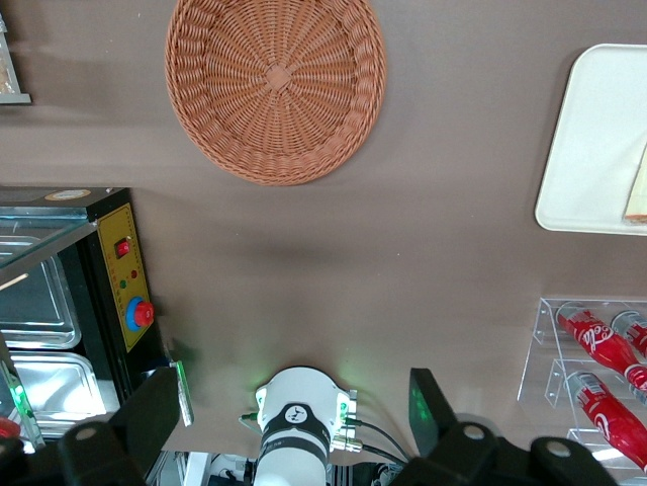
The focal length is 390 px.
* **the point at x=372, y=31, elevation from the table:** 2.0 inches.
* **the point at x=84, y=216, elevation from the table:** 4.9 inches.
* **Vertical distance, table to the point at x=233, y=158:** 1.6 inches.
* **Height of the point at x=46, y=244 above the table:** 8.3 inches.
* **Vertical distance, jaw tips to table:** 19.1 inches.
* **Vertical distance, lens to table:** 24.1 inches.
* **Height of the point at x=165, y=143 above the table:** 0.0 inches.
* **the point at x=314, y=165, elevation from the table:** 1.6 inches.
